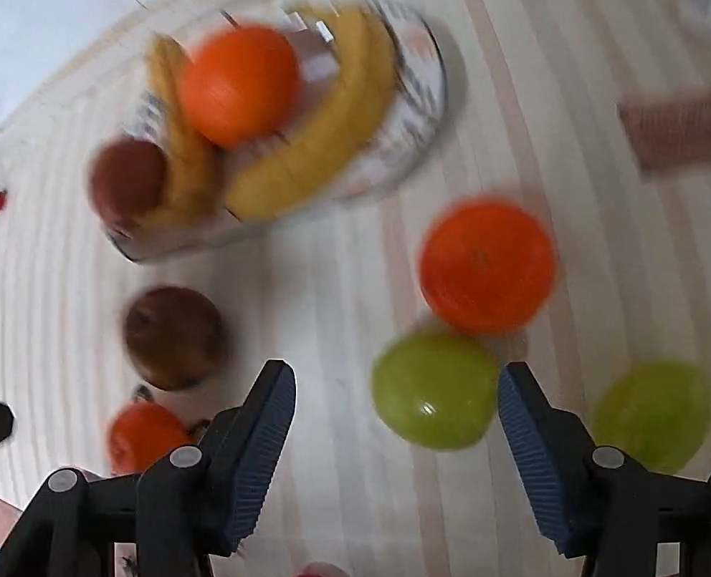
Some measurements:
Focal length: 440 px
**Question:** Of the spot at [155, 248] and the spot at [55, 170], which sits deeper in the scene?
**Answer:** The spot at [55, 170].

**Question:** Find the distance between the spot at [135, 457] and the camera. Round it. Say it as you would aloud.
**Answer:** Twenty-three centimetres.

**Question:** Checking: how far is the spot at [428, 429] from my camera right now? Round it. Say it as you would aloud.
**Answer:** Nineteen centimetres.

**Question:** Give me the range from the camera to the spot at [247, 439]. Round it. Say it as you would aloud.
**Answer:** Nine centimetres.

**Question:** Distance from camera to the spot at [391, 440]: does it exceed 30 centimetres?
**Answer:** Nope.

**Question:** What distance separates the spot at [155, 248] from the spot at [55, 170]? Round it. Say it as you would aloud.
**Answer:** Twenty-six centimetres.

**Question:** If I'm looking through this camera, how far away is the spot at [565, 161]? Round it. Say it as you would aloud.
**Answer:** Twenty-two centimetres.

